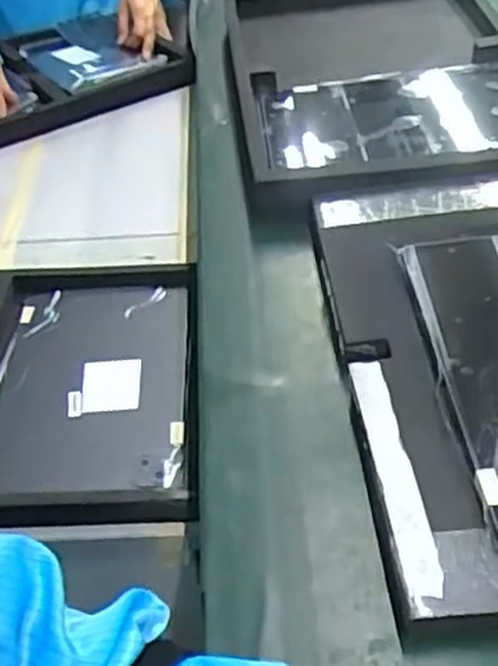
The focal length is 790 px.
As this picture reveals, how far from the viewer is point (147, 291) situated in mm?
781

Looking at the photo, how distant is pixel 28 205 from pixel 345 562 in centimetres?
65.2

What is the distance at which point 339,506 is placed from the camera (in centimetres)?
47.7

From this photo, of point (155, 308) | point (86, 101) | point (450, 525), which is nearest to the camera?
point (450, 525)

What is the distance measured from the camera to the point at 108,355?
0.712m

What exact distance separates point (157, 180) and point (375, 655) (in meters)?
0.660

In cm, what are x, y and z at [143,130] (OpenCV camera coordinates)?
(-13.6, -25.9, 102.0)

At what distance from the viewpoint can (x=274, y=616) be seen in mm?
435

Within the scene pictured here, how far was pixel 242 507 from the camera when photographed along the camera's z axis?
0.483 m

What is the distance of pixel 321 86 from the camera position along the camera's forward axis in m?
0.801

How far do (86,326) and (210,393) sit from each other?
23.0cm

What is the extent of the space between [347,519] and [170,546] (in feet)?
0.624

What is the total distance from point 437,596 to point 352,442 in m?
0.127

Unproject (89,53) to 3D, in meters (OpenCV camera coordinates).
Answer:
(-0.232, -0.405, 1.154)

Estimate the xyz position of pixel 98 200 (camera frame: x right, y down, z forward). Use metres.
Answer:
(-0.176, -0.156, 0.930)

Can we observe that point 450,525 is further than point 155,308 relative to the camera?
No

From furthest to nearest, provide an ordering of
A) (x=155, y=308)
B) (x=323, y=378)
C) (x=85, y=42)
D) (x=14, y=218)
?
(x=85, y=42), (x=14, y=218), (x=155, y=308), (x=323, y=378)

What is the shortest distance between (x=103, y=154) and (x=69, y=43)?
0.294 meters

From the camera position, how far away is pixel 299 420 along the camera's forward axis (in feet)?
1.750

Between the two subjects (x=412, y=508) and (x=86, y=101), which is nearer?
(x=412, y=508)

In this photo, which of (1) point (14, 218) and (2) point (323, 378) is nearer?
(2) point (323, 378)

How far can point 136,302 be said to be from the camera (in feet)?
2.549

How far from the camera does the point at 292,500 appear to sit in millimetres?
481
